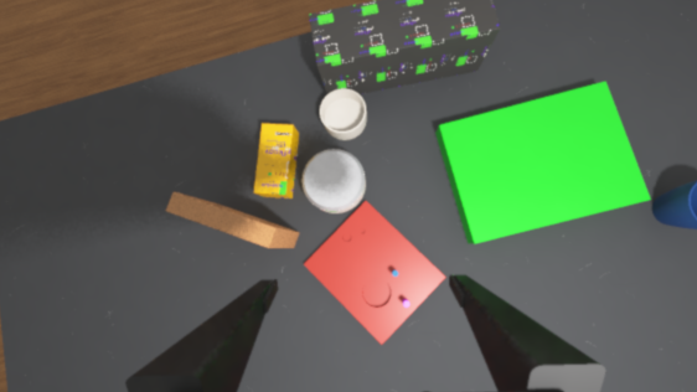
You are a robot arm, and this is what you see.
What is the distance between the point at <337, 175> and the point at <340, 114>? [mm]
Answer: 102 mm.
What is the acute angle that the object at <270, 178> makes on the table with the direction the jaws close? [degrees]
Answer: 84°.
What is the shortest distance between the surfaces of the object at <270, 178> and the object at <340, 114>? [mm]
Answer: 40 mm.
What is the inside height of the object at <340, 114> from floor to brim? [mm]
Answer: 23 mm.
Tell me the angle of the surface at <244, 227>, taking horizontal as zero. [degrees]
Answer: 0°.
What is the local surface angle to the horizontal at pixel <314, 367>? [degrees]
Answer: 0°.
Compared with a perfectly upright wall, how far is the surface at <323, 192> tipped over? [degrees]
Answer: 90°.
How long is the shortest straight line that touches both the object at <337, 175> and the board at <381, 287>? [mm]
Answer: 6 mm.
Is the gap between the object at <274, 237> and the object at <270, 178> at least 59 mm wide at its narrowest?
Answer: Nope.
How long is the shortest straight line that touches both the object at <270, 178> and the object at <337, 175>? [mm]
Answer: 20 mm.
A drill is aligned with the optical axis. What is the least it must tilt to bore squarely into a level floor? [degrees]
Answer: 12°.
